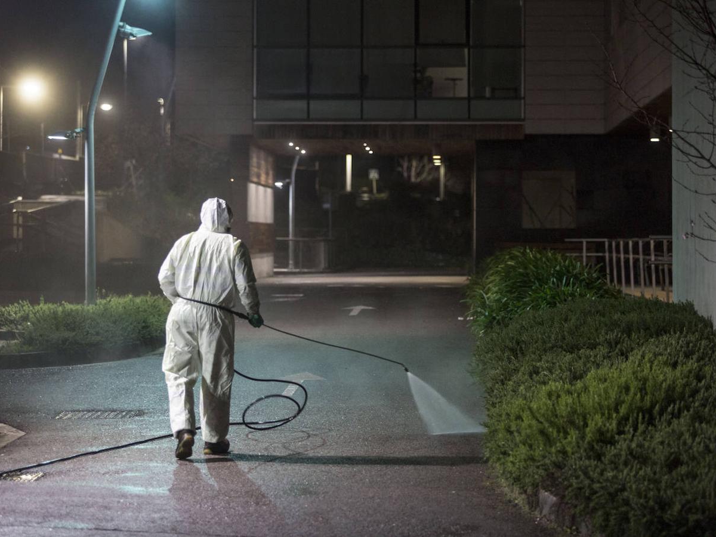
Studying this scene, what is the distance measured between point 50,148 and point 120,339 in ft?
93.4

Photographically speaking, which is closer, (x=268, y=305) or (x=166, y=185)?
(x=268, y=305)

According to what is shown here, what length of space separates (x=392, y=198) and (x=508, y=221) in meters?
26.2

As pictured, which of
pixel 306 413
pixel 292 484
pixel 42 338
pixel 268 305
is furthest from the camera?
pixel 268 305

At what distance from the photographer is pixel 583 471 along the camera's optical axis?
5003 mm

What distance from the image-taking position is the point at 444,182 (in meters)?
63.0

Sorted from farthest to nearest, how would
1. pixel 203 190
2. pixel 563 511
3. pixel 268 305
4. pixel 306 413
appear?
1. pixel 203 190
2. pixel 268 305
3. pixel 306 413
4. pixel 563 511

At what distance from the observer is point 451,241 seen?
51.9 meters

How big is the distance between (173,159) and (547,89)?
1640 cm

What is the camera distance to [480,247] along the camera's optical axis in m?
31.5

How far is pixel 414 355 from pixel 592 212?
1892 centimetres

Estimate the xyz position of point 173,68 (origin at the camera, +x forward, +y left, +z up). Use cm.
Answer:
(3209, 597, 648)

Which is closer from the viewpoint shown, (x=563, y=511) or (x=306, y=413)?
(x=563, y=511)

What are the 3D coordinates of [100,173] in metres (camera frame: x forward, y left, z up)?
(43.70, 11.37, 4.20)

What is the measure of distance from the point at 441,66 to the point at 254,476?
25072 millimetres

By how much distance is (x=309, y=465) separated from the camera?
6904 mm

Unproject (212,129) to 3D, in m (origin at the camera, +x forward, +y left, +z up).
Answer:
(31.10, 4.59, 4.39)

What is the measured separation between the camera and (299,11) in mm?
30420

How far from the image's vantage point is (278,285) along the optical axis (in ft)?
101

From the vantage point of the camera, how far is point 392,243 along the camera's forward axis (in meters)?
51.8

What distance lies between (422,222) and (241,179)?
21.5 metres

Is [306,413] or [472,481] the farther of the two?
[306,413]

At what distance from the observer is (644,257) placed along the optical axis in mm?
17708
